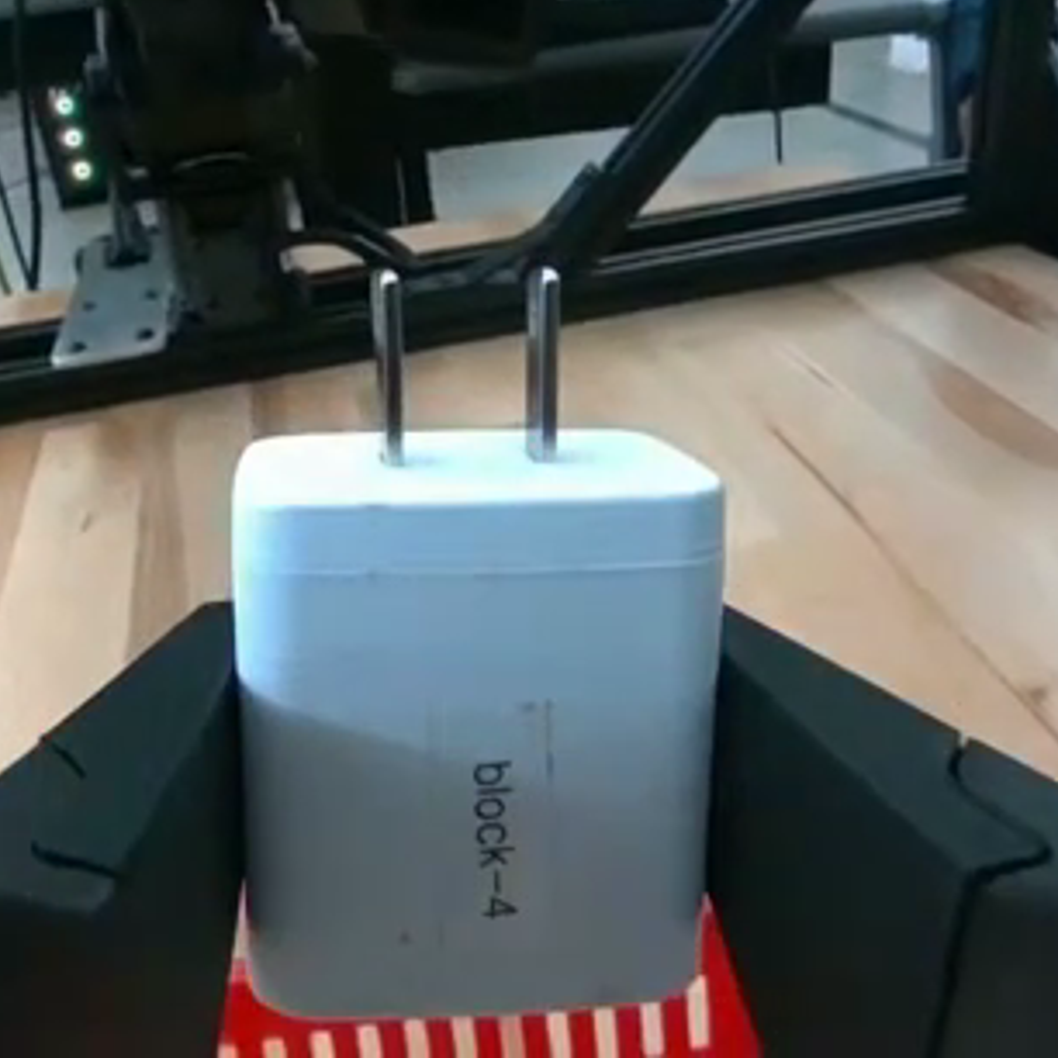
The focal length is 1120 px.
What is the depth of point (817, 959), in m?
0.075
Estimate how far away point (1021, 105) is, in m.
0.478
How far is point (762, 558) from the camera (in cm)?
32.5
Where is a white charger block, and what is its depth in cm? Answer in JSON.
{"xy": [475, 586], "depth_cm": 8.0}
